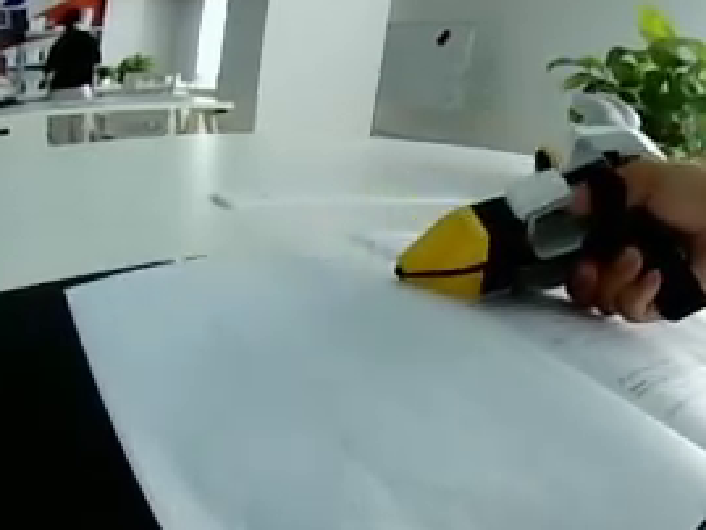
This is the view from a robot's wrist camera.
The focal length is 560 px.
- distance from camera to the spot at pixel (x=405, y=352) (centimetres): 24.0
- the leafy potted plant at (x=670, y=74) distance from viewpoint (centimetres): 79.6
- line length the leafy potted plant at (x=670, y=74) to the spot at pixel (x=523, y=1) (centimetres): 257.8
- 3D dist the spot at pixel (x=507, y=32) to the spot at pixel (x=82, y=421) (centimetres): 342.5
